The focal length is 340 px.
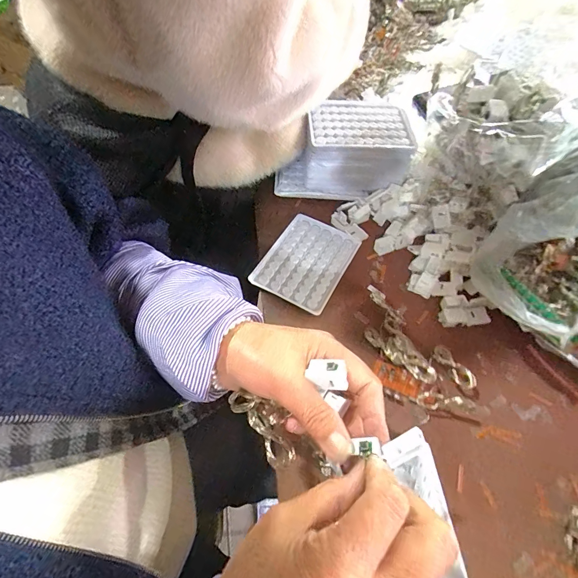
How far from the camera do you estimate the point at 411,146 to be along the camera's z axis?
40.9cm

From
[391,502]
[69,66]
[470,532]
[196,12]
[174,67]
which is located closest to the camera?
[391,502]

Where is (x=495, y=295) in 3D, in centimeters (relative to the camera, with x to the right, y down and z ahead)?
(21.6, 0.7, 35.3)

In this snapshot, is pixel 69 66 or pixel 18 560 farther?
pixel 69 66

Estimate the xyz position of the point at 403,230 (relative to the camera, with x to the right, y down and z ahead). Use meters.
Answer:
(0.146, -0.074, 0.428)

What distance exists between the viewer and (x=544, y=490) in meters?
0.295

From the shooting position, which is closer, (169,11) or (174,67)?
(169,11)

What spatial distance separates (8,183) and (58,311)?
8.4cm

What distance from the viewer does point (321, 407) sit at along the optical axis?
0.226m

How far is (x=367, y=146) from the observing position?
0.406 m

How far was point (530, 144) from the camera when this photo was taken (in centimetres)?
31.9

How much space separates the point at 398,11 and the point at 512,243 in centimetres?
69.0

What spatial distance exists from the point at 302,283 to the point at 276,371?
176 millimetres

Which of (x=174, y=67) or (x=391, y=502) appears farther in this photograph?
(x=174, y=67)

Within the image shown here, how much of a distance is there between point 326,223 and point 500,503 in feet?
1.131

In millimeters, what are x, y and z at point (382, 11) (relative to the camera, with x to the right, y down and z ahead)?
(212, -628, 764)

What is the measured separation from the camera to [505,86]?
0.372m

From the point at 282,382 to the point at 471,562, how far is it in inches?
8.42

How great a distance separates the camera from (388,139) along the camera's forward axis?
418mm

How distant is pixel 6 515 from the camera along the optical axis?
0.573 ft

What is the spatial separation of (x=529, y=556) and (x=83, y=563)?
1.068 ft

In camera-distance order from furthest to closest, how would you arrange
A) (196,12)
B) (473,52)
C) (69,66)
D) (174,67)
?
(473,52) → (69,66) → (174,67) → (196,12)

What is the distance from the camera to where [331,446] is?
0.218 metres
